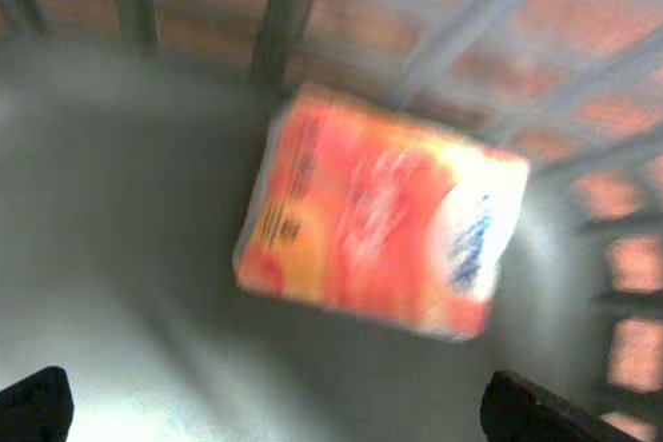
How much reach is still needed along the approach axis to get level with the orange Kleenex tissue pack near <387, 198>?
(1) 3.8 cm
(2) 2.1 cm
(1)
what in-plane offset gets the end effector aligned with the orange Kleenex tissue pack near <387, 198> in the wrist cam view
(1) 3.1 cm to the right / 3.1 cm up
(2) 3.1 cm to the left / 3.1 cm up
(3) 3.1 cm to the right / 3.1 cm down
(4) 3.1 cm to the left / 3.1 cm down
(1)
